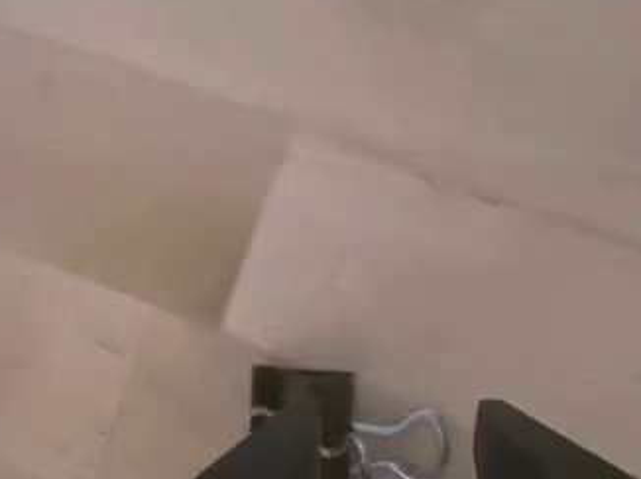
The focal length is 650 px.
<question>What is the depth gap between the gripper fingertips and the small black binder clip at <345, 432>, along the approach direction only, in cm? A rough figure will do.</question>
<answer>2 cm</answer>
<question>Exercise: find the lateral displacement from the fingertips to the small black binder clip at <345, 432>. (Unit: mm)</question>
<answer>Left: 11 mm</answer>
